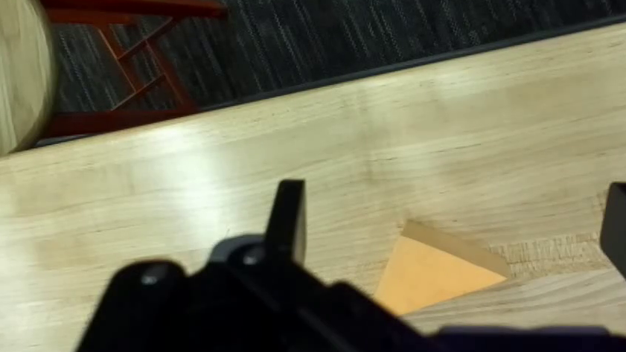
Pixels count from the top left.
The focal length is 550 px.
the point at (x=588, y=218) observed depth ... 35.4 cm
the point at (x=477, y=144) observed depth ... 36.7 cm
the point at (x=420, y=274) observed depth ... 35.7 cm
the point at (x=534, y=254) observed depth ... 37.0 cm
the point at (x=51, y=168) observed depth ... 48.3 cm
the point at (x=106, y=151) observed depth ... 46.3 cm
